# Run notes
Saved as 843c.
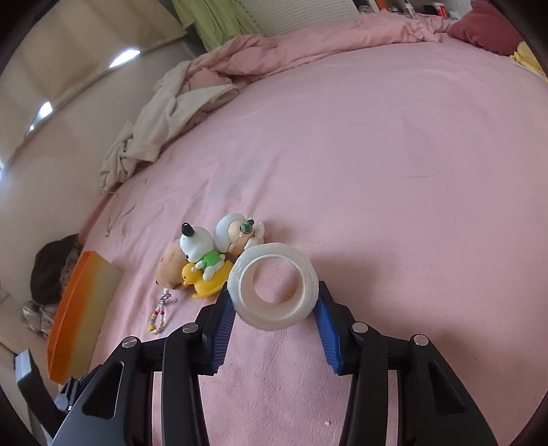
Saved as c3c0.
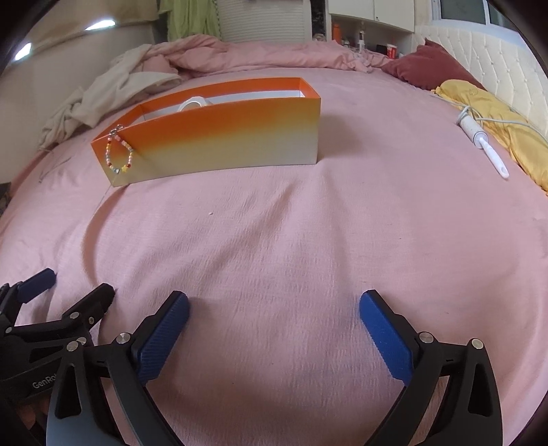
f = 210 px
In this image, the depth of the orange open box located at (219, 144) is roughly 16 cm.
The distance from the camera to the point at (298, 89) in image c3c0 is 22 cm.
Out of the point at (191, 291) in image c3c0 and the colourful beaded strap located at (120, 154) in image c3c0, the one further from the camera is the colourful beaded strap located at (120, 154) in image c3c0.
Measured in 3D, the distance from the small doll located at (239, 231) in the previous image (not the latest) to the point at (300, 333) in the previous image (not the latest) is 8 cm.
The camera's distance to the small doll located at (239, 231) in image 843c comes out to 15 cm.
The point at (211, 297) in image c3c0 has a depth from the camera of 11 cm.
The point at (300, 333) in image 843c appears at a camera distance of 11 cm.
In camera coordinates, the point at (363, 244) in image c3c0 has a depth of 12 cm.
